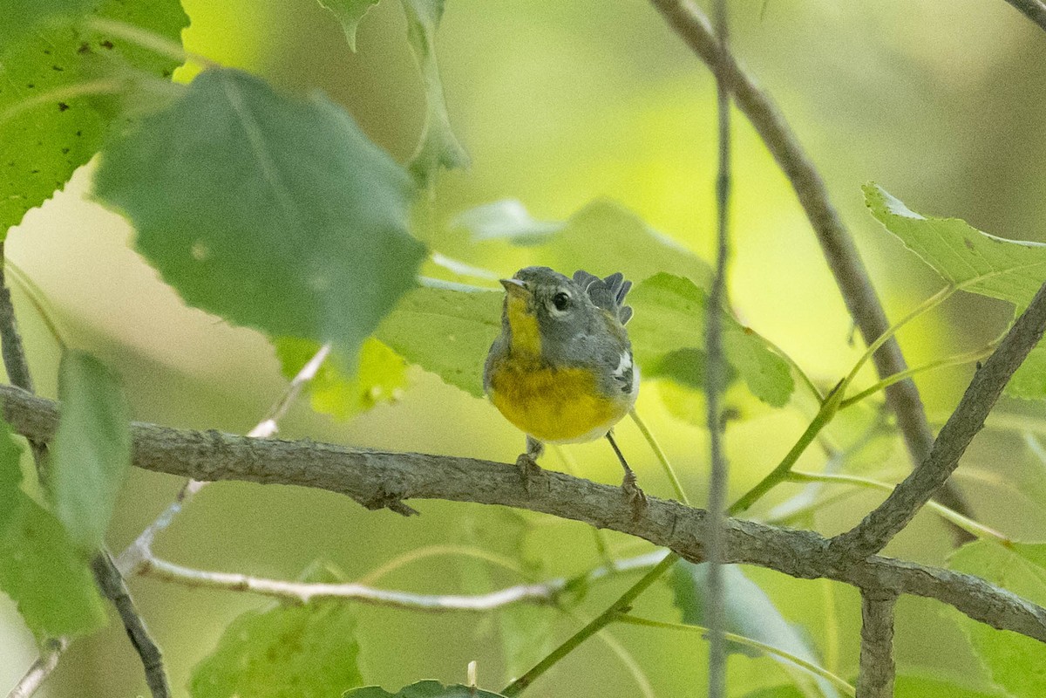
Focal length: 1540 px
Operator: Find the distance between the small warbler and the camera. Measure in metres. Leave out the unit.
Robot: 0.472
Operator: Find the depth of the spot at 38,168. Measure in metres. Leave out the unit.
Robot: 0.313
Operator: Distance from camera: which is greater, the spot at 800,550 or the spot at 545,328?
Robot: spot at 545,328
Operator: How far away does the spot at 431,337 sit from the point where this was shot? Measure in metres. Leave out the unit.
Robot: 0.419
Operator: what's the real distance the spot at 800,550 to the small warbler near 563,363
Measure in metres. Leave out the unit.
Robot: 0.115
